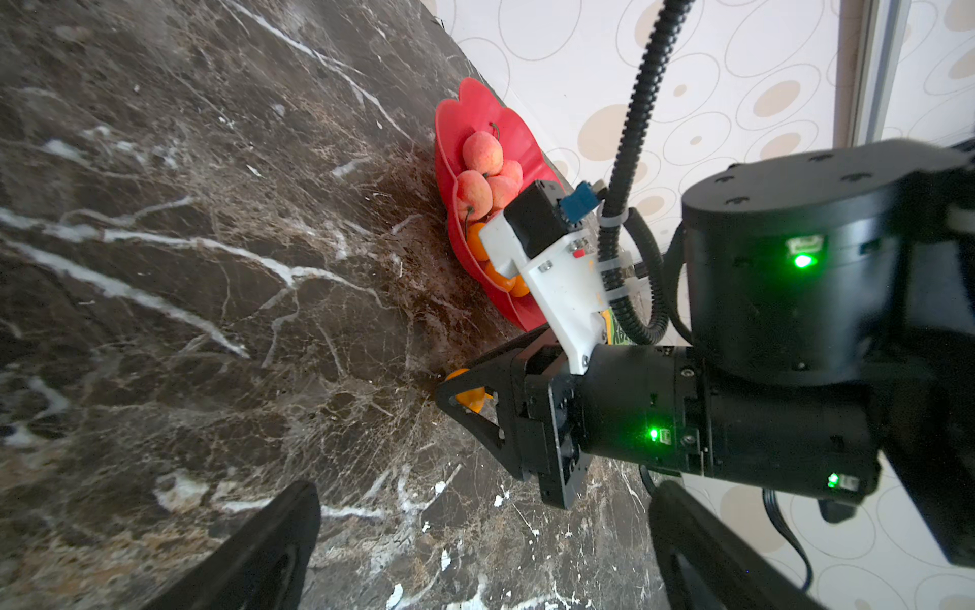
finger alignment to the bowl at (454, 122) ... left 2 centimeters / up 9 centimeters
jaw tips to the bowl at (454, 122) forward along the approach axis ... 27 centimeters
